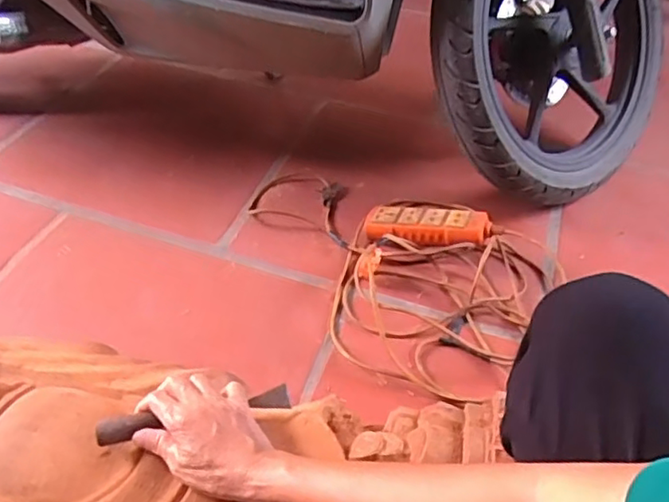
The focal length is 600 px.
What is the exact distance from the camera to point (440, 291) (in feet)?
3.042

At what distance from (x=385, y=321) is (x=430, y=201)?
0.304m

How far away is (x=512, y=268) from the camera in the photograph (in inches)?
39.00

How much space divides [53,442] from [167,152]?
2.218 ft

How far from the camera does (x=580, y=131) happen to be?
4.007ft

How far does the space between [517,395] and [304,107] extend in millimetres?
1003

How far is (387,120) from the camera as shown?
1.312 meters

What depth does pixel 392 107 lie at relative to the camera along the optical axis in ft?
4.276

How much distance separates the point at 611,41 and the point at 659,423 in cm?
77.5

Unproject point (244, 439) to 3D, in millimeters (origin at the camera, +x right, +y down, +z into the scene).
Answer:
(-75, 157, 500)

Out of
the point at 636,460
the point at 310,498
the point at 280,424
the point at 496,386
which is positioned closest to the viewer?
the point at 636,460

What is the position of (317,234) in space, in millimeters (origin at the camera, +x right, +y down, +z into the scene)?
(-29, -27, 1002)

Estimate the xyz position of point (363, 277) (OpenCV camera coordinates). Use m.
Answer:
(0.045, 0.041, 0.923)

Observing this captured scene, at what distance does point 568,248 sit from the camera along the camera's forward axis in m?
0.977

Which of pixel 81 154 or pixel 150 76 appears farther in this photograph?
pixel 150 76

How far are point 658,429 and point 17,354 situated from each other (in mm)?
598

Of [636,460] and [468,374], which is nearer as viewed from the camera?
[636,460]

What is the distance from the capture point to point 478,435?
1.778ft

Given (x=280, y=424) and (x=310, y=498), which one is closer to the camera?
(x=310, y=498)

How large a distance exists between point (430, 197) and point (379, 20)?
34.8 cm

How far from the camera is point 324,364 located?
0.822 metres

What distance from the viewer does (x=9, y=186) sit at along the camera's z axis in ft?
3.456

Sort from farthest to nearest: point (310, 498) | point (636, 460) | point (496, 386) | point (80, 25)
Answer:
point (80, 25) → point (496, 386) → point (310, 498) → point (636, 460)
